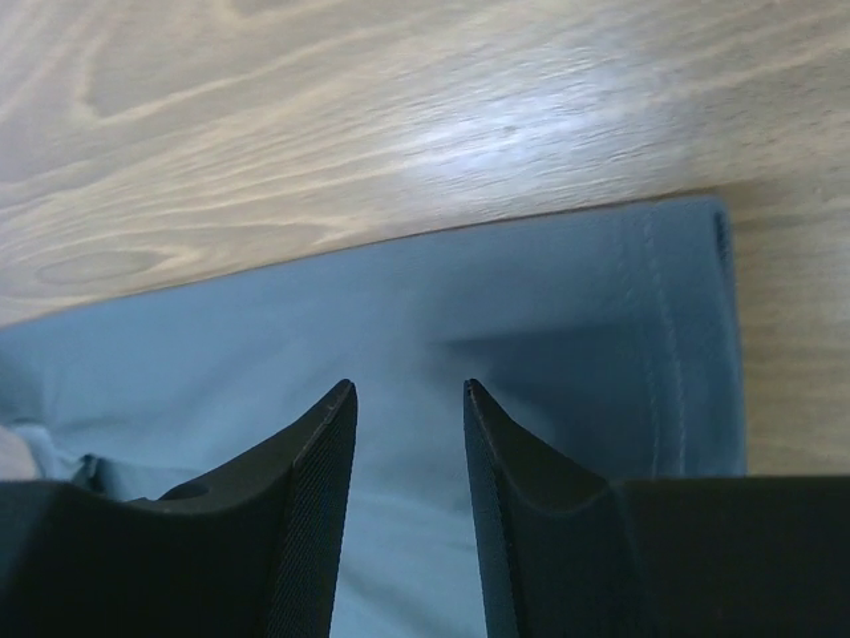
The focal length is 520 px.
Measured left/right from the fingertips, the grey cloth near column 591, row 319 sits 4.7 centimetres right.
